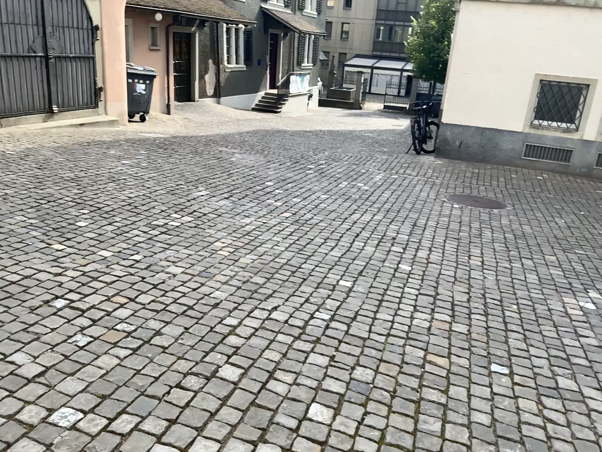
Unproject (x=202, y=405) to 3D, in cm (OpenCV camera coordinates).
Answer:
(-39, 75, 212)

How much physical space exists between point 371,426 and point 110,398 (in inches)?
43.3

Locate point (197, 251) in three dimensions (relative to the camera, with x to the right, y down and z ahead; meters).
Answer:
(-0.76, 0.20, 3.87)

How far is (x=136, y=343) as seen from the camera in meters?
2.50

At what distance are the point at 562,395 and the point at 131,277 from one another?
2.55m

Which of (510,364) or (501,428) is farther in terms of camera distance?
(510,364)

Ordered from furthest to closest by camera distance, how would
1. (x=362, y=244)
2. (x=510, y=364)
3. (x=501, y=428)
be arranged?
(x=362, y=244) > (x=510, y=364) > (x=501, y=428)

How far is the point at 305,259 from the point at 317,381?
5.53 ft

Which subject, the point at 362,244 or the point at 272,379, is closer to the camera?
the point at 272,379

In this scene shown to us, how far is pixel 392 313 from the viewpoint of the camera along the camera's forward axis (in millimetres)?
3195

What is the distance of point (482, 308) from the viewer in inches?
136

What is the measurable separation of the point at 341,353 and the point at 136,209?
287cm

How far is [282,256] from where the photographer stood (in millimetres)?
3992

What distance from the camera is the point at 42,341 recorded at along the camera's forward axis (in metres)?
2.42

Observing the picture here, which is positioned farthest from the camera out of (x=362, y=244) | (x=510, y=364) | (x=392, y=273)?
(x=362, y=244)

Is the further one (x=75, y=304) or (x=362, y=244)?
(x=362, y=244)

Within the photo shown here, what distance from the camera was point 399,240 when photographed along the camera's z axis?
15.6 feet

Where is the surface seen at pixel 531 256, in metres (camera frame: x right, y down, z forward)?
(2.21, 0.28, 4.73)

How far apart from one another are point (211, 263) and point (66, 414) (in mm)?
1786

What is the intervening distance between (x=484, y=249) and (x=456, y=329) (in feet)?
6.28

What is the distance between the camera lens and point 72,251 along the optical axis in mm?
3553

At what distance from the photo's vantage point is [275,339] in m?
2.71

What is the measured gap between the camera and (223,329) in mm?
2740
